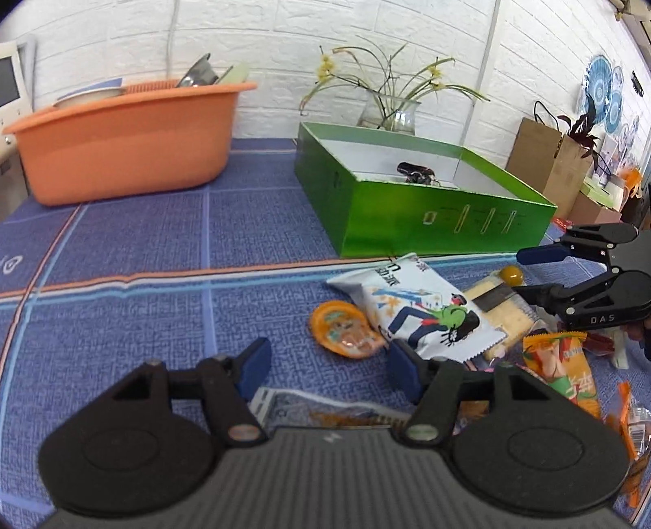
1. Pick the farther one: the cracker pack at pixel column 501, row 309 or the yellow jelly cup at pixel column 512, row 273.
yellow jelly cup
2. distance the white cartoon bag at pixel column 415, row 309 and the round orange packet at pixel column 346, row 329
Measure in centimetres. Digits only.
4.3
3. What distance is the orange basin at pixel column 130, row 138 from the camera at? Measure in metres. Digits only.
0.225
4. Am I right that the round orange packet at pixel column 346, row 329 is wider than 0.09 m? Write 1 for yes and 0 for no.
0
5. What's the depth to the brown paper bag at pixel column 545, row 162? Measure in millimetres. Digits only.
638
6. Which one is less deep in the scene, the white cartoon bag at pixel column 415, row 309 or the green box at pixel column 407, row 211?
white cartoon bag
